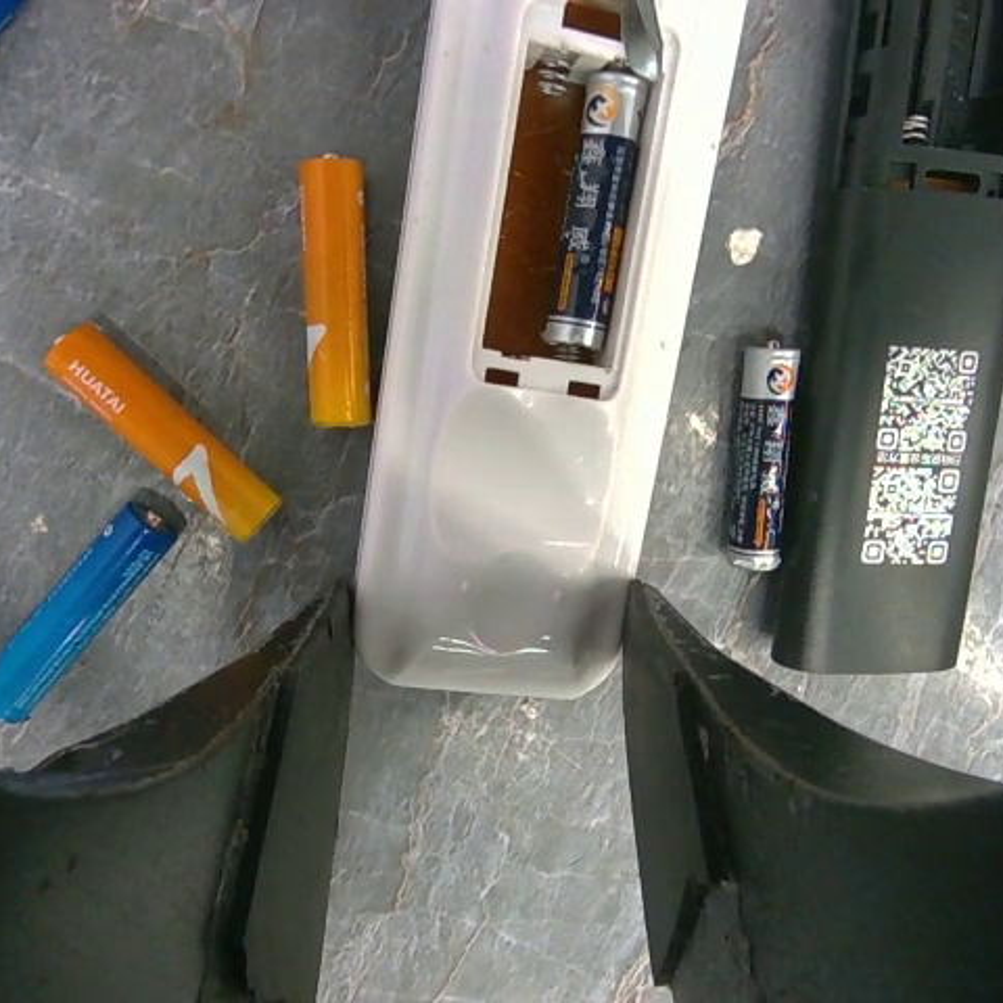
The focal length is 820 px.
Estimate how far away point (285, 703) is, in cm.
10.3
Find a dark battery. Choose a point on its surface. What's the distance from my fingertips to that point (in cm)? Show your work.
Where the fingertips would meet: pixel (482, 610), depth ≈ 14.9 cm
Dark battery: pixel (759, 458), depth ≈ 15.2 cm
Forward = object depth - fingertip depth = 15.2 - 14.9 = 0.3 cm
Right of the fingertips ≈ 5.1 cm
Down from the fingertips ≈ -2.8 cm
Total distance = √(forward² + right² + down²) = √(0.3² + 5.1² + (-2.8)²) = 5.8 cm
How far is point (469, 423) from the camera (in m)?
0.130
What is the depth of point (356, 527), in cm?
15.0
